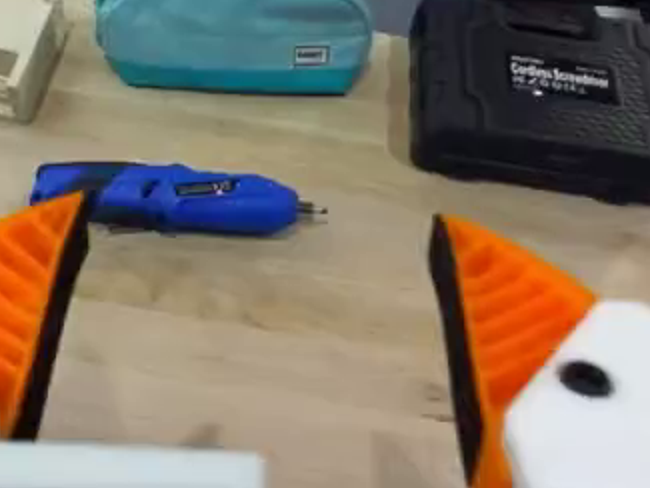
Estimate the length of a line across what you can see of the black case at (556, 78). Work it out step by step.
Physical span ≈ 15.2 cm
Opposite edges: (539, 186), (566, 18)
Span in pixels = √((566 - 539)² + (186 - 18)²) = 170 px
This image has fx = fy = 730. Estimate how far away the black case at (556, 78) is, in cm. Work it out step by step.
Depth = focal length · physical span / span in pixels = 730 · 15.2 / 170 = 65.3 cm
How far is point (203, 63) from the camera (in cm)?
62.8
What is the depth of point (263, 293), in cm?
55.9
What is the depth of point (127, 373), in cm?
52.0
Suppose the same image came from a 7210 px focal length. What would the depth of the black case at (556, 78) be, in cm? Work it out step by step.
Depth = focal length · physical span / span in pixels = 7210 · 15.2 / 170 = 644.7 cm
